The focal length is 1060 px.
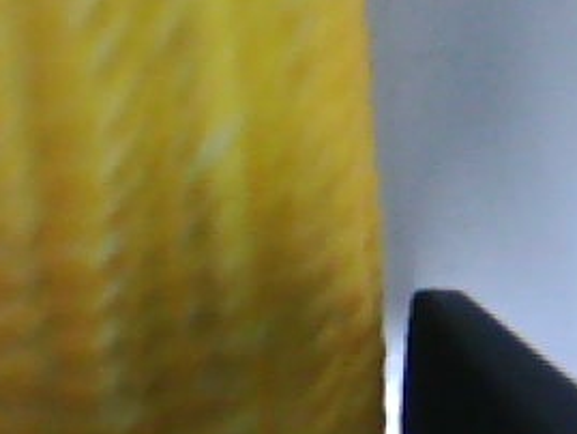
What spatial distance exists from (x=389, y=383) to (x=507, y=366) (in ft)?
0.117

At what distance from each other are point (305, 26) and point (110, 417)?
0.119 ft

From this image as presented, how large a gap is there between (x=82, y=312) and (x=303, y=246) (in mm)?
20

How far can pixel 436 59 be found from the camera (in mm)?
130

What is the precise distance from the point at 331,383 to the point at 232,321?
0.040ft

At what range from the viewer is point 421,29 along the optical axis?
129 millimetres

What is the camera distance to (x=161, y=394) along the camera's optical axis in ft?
0.289

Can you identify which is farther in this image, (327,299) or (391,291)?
(391,291)

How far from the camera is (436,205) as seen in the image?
0.134 meters

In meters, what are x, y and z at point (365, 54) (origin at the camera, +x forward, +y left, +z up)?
(0.100, -0.007, 0.015)

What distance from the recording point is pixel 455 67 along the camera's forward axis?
0.130 m

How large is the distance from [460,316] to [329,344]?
0.021 m

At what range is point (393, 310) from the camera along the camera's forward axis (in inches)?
5.37

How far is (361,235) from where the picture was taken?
0.324ft

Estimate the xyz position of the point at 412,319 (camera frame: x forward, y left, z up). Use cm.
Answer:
(11.9, -1.3, -1.1)

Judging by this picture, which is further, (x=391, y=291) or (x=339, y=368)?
(x=391, y=291)

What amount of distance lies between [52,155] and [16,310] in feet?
0.044

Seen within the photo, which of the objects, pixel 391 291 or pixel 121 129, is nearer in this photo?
pixel 121 129

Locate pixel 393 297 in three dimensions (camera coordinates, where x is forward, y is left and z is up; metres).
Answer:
(0.136, -0.013, -0.010)

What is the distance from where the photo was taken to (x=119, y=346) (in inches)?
3.39

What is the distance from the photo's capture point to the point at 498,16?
12.9 cm
